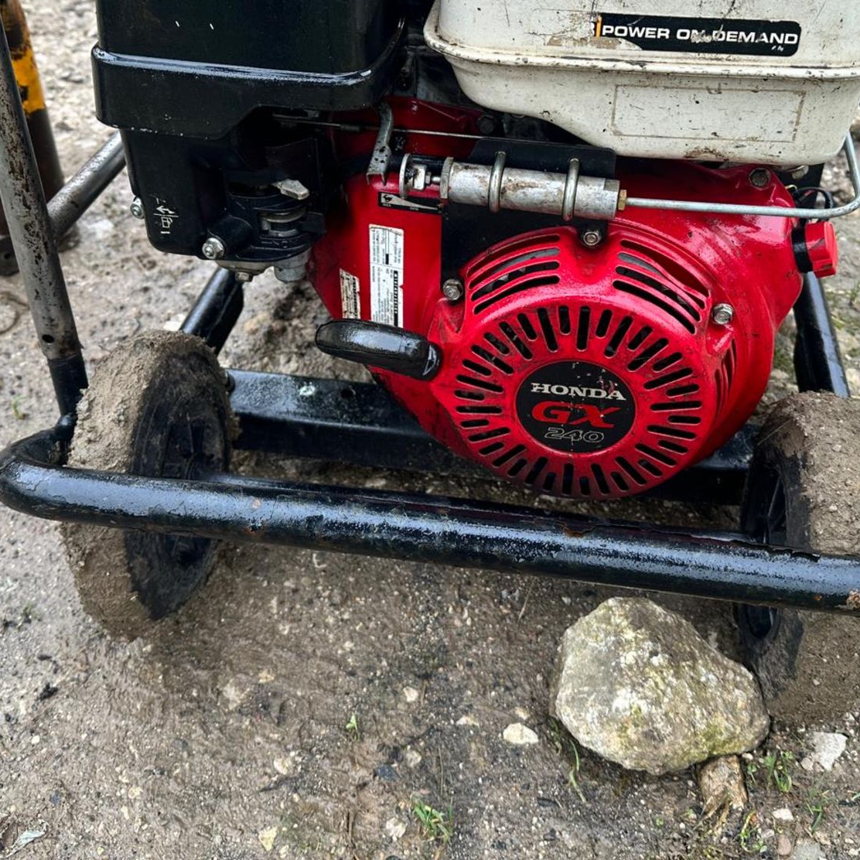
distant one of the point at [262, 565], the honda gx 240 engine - the point at [262, 565]
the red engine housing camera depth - 105 centimetres
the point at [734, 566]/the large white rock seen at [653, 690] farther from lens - the large white rock seen at [653, 690]
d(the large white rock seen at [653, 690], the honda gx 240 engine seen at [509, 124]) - 47 centimetres
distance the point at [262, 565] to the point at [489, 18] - 60 centimetres
